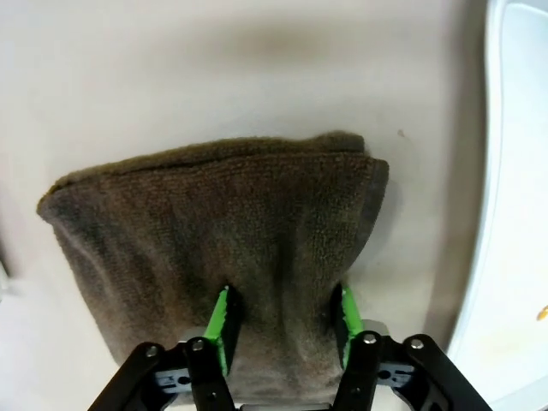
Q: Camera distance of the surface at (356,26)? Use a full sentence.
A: The estimated depth of the surface at (356,26) from the camera is 0.104 meters.
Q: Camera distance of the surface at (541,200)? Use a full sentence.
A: The estimated depth of the surface at (541,200) from the camera is 0.127 meters.
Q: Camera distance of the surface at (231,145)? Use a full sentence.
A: The estimated depth of the surface at (231,145) from the camera is 0.123 meters.
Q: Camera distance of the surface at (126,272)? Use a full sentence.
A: The estimated depth of the surface at (126,272) from the camera is 0.138 meters.
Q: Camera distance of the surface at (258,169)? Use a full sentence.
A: The estimated depth of the surface at (258,169) from the camera is 0.119 meters.
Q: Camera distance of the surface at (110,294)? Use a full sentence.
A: The estimated depth of the surface at (110,294) from the camera is 0.144 meters.
